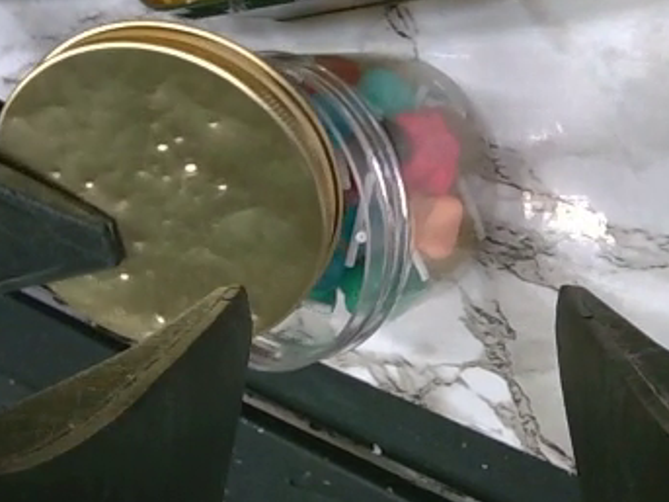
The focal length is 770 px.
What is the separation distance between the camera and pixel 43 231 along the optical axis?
18.4cm

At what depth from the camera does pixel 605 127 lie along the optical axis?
0.657ft

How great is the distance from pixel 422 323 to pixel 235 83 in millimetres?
116

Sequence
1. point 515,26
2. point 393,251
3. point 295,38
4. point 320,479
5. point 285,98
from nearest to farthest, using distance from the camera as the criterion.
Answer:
point 285,98 < point 393,251 < point 515,26 < point 295,38 < point 320,479

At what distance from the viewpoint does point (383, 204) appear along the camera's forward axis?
0.184m

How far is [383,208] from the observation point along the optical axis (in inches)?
7.25

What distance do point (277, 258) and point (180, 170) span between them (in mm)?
29

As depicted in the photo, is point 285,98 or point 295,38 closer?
point 285,98

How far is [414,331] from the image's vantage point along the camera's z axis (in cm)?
25.3

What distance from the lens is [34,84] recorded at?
17.6 cm

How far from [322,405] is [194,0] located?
15.3 centimetres

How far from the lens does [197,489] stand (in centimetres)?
11.7

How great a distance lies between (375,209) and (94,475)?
110 mm

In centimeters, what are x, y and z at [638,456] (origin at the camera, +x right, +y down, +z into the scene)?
(3.5, 2.3, 8.5)

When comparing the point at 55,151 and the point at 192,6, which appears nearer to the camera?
the point at 55,151

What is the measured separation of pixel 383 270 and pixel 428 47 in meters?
0.078

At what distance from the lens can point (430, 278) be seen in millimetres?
211

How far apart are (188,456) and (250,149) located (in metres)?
0.075

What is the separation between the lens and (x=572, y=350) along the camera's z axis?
0.126 metres

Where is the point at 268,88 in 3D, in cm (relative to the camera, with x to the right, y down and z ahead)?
(-1.4, -3.5, 16.7)

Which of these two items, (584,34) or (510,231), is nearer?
(584,34)

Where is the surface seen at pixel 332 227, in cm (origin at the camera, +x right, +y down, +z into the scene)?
(0.0, -0.5, 17.3)

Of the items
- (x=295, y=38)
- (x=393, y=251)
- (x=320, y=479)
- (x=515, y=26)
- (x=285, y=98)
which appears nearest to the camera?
(x=285, y=98)
